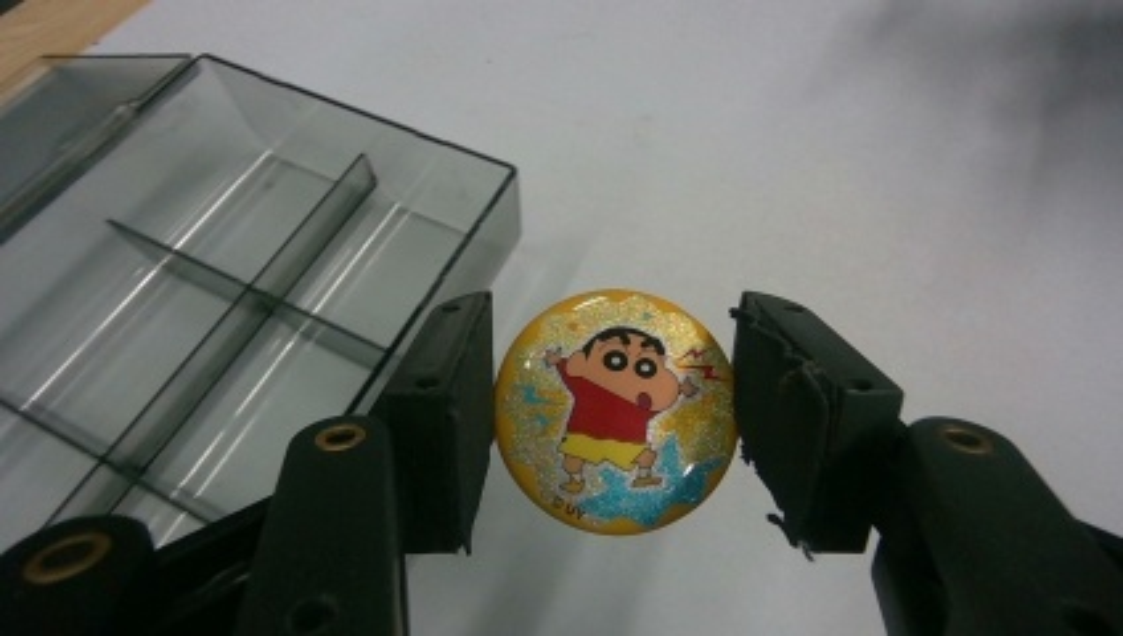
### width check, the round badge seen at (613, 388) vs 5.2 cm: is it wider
No

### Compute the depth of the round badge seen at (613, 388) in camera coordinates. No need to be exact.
About 9 cm

